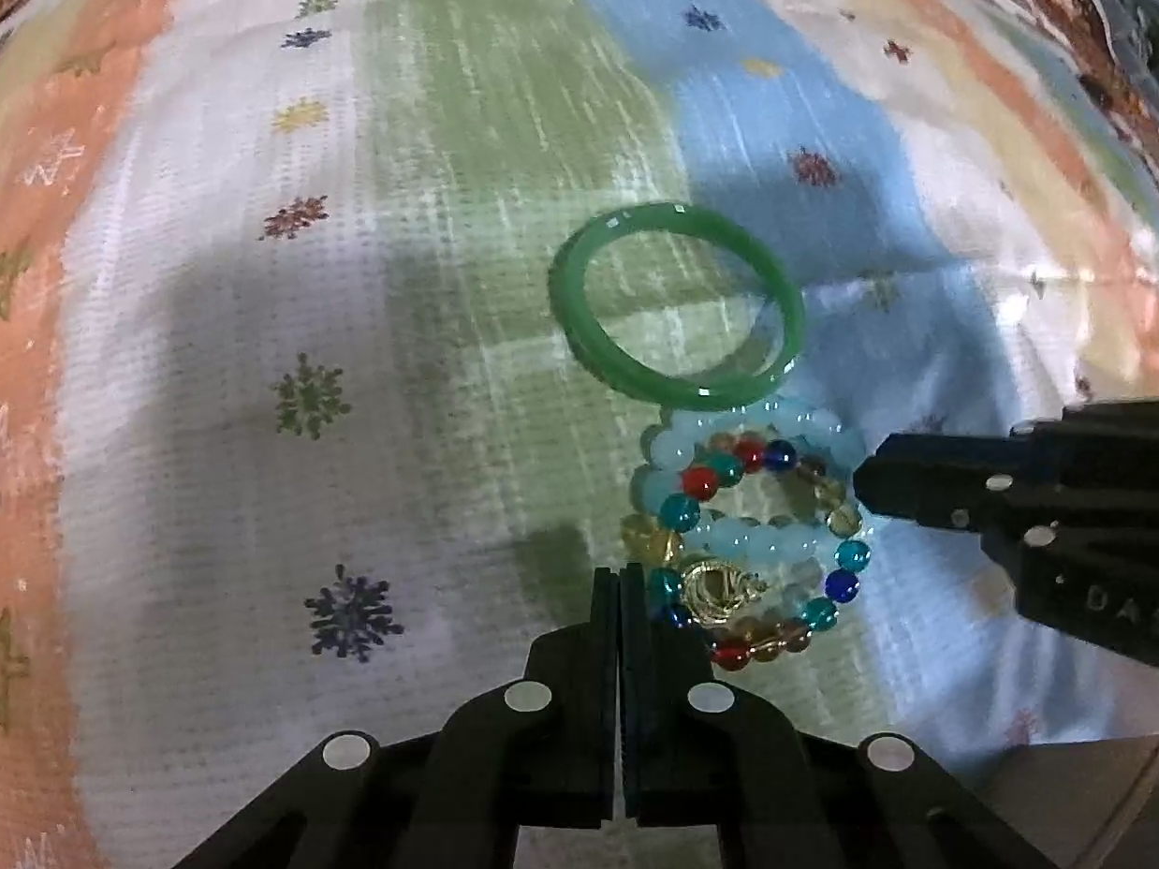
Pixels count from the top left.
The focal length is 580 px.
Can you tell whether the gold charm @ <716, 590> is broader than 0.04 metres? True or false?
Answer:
False
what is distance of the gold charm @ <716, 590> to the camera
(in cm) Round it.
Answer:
14
